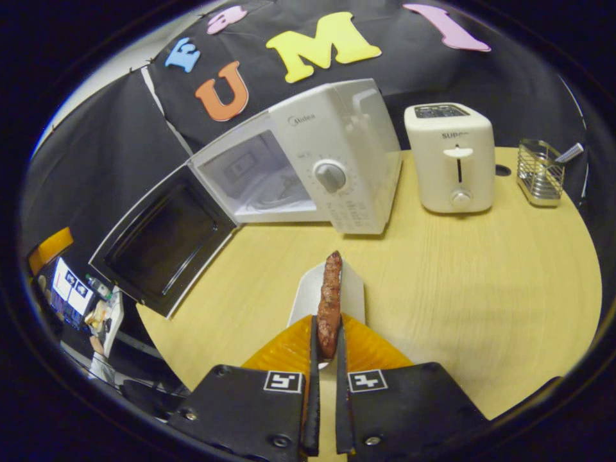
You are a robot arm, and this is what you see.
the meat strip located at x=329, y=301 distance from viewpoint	136 millimeters.
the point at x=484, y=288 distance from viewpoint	171 millimeters.
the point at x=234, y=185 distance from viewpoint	521 millimeters.
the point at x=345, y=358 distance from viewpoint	81 millimeters.
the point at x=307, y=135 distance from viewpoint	215 millimeters.
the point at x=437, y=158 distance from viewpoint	222 millimeters.
